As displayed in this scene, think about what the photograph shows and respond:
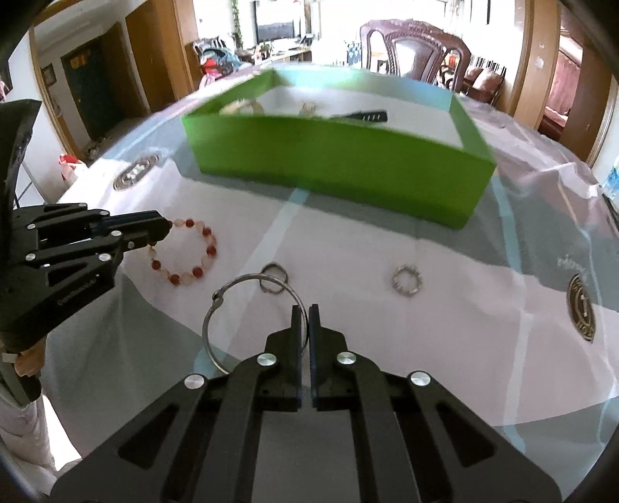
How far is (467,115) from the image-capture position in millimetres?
178

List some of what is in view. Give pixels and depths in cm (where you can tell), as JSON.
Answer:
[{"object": "small plain ring", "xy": [262, 287]}, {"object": "black clip", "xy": [368, 115], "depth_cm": 27.2}, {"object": "beaded silver ring", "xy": [406, 281]}, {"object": "green box", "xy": [329, 159], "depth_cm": 17.4}, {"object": "thin silver bangle", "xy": [224, 294]}]

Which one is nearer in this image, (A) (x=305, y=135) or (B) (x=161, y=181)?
(A) (x=305, y=135)

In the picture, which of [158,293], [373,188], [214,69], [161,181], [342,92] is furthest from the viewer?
[214,69]

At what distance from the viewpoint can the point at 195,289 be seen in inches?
6.21

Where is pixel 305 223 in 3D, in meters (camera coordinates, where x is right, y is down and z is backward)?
(0.000, -0.023, -0.190)

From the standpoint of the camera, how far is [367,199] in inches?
7.61

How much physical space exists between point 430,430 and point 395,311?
103 millimetres

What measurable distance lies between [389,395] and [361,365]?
0.015 meters

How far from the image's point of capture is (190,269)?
168mm

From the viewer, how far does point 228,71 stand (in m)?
2.161

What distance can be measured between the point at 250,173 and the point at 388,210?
132mm

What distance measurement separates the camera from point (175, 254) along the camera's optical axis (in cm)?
17.7

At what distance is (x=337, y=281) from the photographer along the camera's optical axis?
0.516ft

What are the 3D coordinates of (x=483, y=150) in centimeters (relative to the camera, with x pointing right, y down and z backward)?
(14.3, -8.1, -13.9)

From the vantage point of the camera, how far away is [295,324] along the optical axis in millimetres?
102

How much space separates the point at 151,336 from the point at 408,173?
22.0cm

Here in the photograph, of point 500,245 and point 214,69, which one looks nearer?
point 500,245
